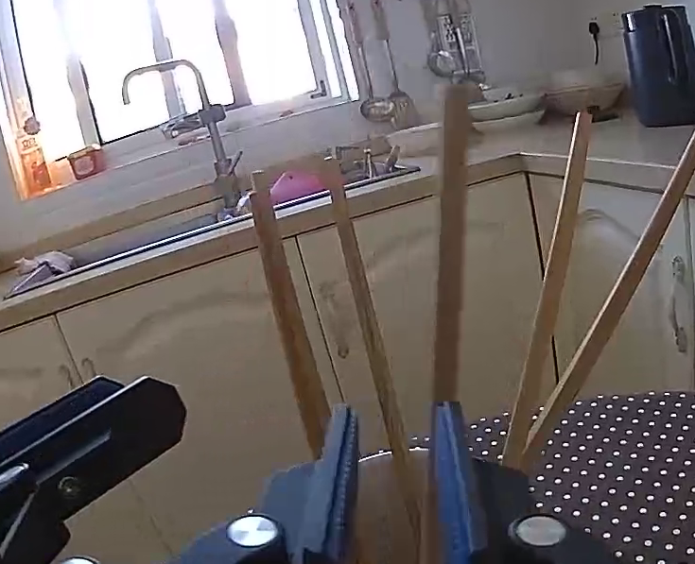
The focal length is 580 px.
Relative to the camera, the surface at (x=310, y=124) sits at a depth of 1.487 metres.
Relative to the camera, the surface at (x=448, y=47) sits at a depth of 1.506 metres.
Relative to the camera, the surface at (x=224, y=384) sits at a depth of 0.982 metres.
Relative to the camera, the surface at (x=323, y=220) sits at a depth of 0.960 metres.
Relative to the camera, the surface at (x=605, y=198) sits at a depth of 0.814 metres.
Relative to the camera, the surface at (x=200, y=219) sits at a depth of 1.364 metres.
